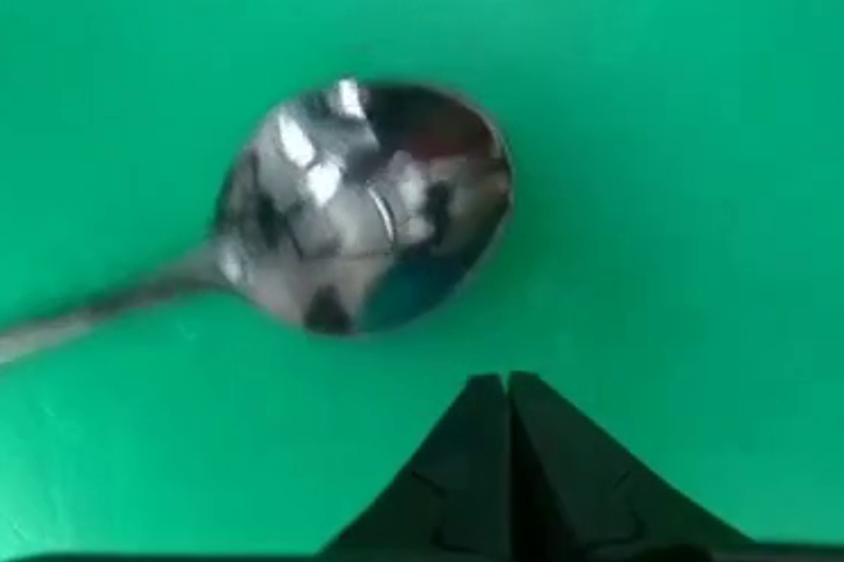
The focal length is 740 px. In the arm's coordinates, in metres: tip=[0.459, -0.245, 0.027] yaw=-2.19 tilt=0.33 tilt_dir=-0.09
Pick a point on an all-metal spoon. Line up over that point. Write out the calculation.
All-metal spoon: pixel (362, 203)
Where the gripper would land: (503, 377)
Error right in the picture ≈ -0.023 m
Error up in the picture ≈ 0.030 m
Picture right, in the arm's axes = (cos(yaw), sin(yaw)) = (cos(-2.19), sin(-2.19)) = (-0.580, -0.814)
Picture up, in the arm's axes = (-sin(yaw), cos(yaw)) = (0.814, -0.580)
Move = error right × picture right + error up × picture up = -0.023 × (-0.580, -0.814) + 0.030 × (0.814, -0.580) = (0.038, 0.001) m
New position = tip + move = (0.459, -0.245) + (0.038, 0.001) = (0.497, -0.244) m
Distance to move = √(0.038² + 0.001²) = 0.038 m
Lined up before moving (within 0.02 m)? 0.038 ≥ 0.02, so no
